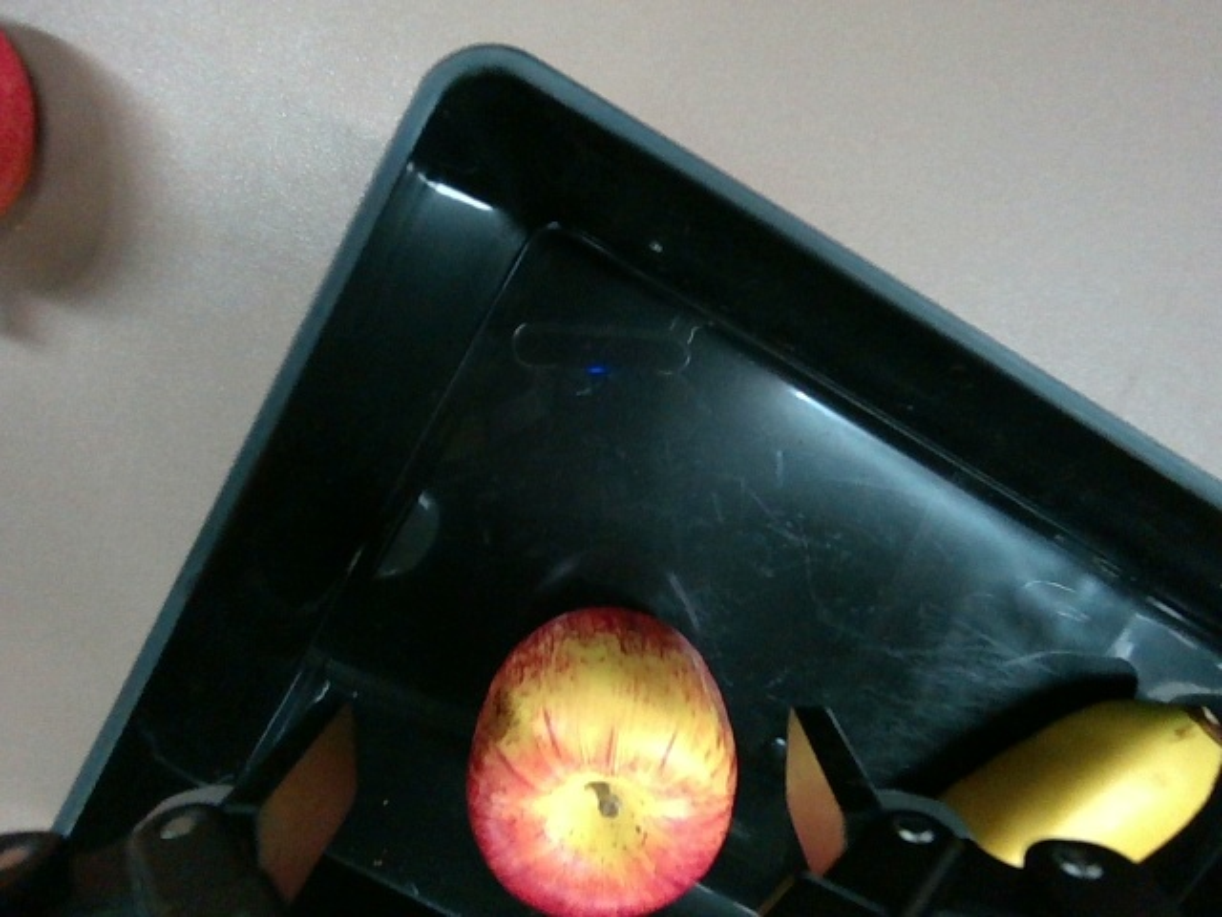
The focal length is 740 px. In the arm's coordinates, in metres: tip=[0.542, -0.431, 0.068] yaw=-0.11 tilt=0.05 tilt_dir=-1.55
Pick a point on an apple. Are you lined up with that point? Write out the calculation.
Apple: pixel (602, 782)
Spot straight below the gripper: (570, 746)
Offset right in the image: about 0.007 m
Offset up in the image: about -0.006 m
Image right, in the arm's axes = (cos(yaw), sin(yaw)) = (cos(-0.11), sin(-0.11)) = (0.994, -0.110)
Image up, in the arm's axes = (-sin(yaw), cos(yaw)) = (0.110, 0.994)
Move = offset right * image right + offset up * image up = 0.007 * (0.994, -0.110) + (-0.006) * (0.110, 0.994) = (0.006, -0.007) m
Target = tip + move = (0.542, -0.431) + (0.006, -0.007) = (0.548, -0.438) m
Distance to move = sqrt(0.006^2 + (-0.007)^2) = 0.009 m
Lined up (within 0.02 m)? 0.009 < 0.02, so yes
